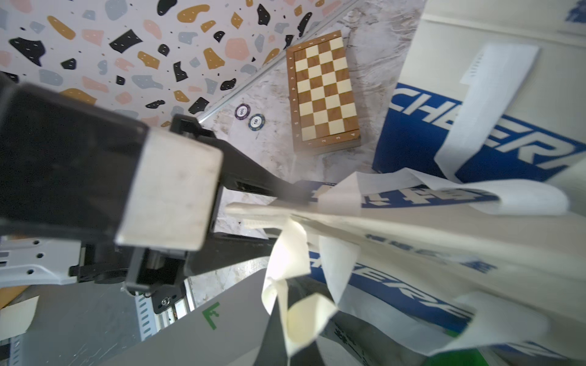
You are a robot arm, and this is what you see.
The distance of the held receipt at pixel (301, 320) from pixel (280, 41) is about 61.1 centimetres.
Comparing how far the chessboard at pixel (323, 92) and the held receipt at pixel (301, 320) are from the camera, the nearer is the held receipt.
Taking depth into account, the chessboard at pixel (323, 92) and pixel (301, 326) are 39.0 centimetres apart.
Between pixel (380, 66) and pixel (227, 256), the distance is 44.0 centimetres.
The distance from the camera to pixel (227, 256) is 12.4 centimetres.
